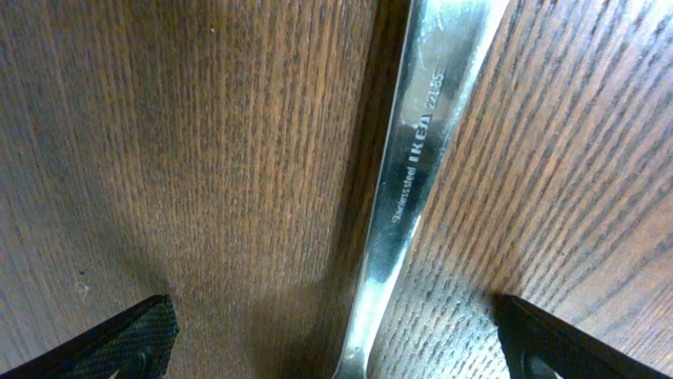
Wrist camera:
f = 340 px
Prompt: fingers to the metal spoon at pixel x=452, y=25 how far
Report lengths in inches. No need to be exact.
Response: Looks like 3in.

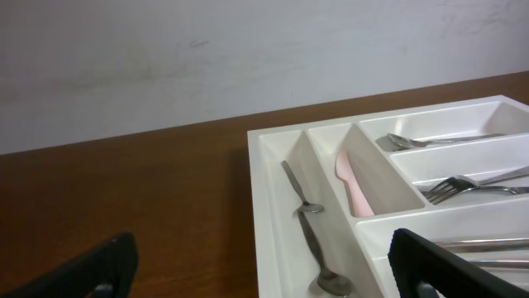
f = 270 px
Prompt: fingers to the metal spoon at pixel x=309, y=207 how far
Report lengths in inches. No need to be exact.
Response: Looks like 10in.

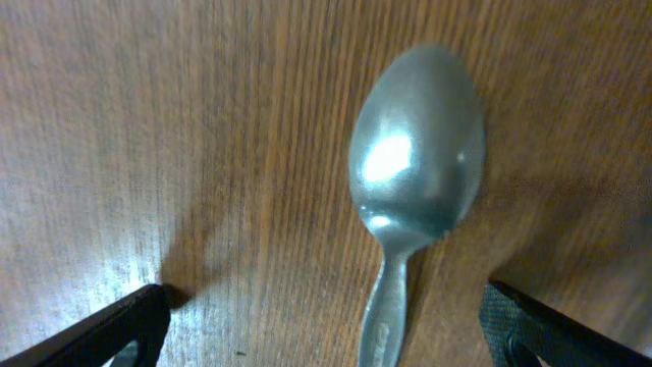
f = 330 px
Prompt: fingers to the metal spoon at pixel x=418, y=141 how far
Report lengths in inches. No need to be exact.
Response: Looks like 2in.

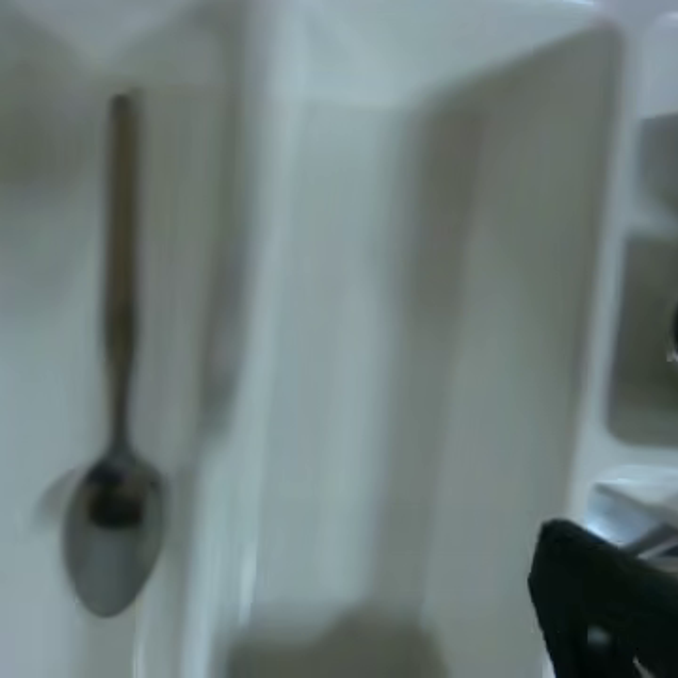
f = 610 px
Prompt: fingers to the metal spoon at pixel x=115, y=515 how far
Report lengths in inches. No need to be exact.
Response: Looks like 3in.

